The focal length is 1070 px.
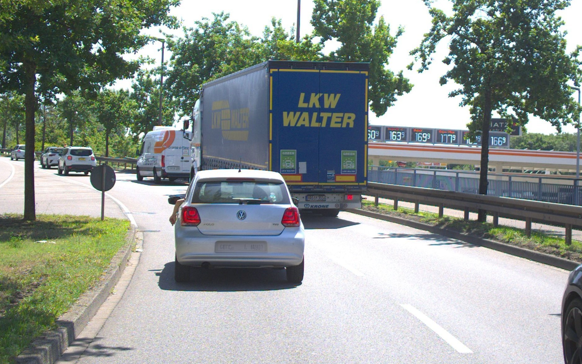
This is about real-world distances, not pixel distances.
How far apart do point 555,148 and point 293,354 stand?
63.1m

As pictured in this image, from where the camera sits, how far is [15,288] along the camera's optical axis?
11420 millimetres

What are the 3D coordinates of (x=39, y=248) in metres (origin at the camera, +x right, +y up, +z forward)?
(-4.05, -1.07, 17.20)

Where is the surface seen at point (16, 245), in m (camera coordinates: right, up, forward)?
(-4.50, -1.03, 17.52)

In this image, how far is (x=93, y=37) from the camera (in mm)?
21736

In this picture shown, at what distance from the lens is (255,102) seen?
1167 inches

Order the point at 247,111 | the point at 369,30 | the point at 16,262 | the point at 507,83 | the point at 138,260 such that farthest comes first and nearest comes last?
1. the point at 369,30
2. the point at 247,111
3. the point at 507,83
4. the point at 138,260
5. the point at 16,262

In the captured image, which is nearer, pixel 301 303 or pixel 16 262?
pixel 301 303

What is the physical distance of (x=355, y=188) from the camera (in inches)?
1047

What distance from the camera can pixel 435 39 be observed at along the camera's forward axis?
81.3ft

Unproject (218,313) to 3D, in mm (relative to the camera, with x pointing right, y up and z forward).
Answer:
(-757, -1357, 11150)

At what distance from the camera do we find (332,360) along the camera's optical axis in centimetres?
850

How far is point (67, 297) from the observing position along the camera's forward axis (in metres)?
10.5

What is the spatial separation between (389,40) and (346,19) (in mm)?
1685

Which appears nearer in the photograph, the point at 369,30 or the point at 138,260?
the point at 138,260

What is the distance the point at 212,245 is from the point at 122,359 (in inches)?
181

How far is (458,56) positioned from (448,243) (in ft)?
18.3

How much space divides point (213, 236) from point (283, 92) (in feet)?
44.4

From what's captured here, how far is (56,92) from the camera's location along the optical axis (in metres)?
20.6

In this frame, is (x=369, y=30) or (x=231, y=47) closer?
(x=369, y=30)

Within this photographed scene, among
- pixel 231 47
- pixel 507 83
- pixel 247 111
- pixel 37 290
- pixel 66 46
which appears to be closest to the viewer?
pixel 37 290

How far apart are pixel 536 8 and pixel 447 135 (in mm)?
45799

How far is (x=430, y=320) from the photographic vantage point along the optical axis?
10866 millimetres
